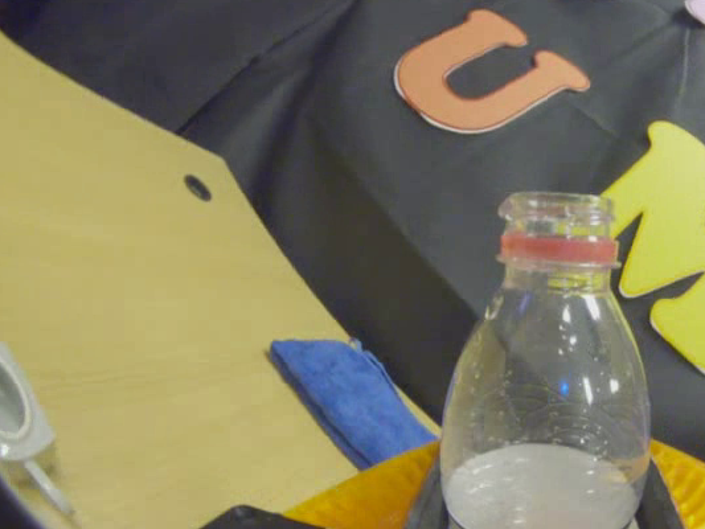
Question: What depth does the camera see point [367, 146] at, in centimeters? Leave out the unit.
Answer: 76.0

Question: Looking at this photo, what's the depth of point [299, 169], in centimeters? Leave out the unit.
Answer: 84.1

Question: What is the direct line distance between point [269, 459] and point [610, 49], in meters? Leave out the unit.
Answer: 0.909

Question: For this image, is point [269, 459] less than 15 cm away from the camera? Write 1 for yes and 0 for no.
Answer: 0

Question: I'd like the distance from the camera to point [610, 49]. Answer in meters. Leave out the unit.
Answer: 0.615

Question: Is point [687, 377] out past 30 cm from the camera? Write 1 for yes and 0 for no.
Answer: 1

